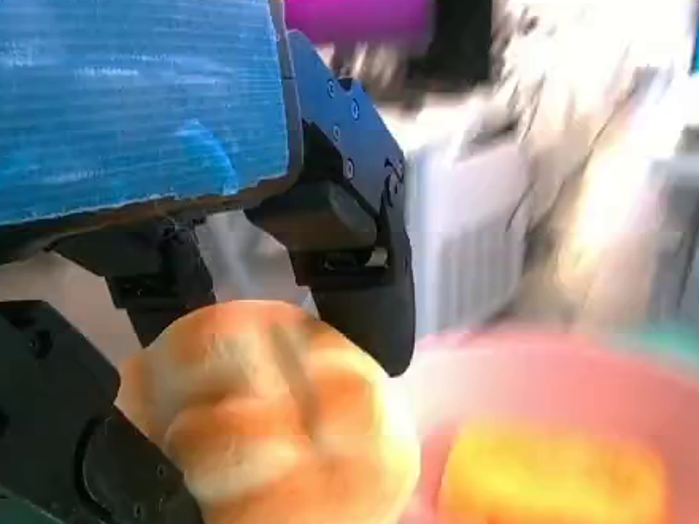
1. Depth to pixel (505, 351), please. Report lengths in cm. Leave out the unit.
36.9
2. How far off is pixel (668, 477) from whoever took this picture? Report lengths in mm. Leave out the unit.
326
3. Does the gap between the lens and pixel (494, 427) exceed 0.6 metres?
No
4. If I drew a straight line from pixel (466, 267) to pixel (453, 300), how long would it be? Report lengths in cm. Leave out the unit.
9.3
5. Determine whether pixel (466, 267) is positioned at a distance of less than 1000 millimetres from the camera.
No
